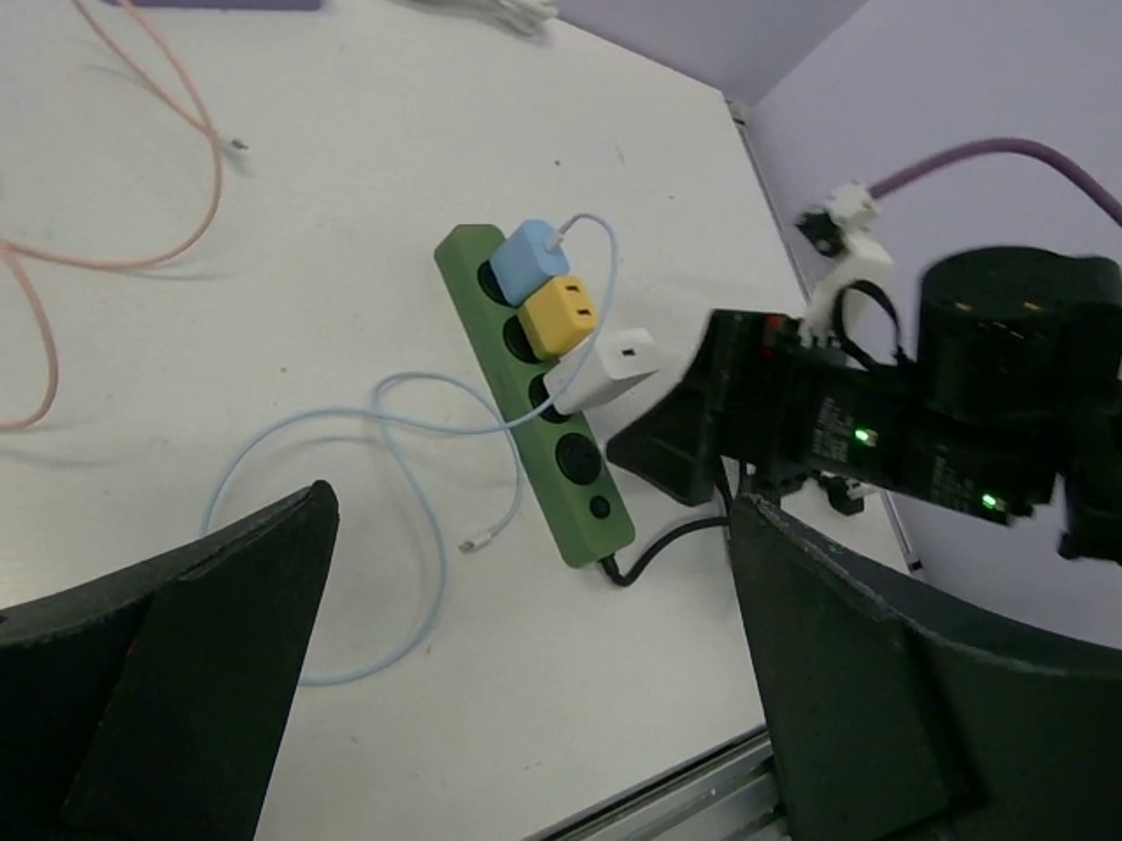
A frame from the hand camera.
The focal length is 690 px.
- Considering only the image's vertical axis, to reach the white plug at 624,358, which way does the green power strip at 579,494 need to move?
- Up
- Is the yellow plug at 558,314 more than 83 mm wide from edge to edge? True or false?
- False
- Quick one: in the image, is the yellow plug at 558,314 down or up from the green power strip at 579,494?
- Up
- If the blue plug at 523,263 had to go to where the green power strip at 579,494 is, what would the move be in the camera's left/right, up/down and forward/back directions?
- 37 mm right, 152 mm down, 2 mm back
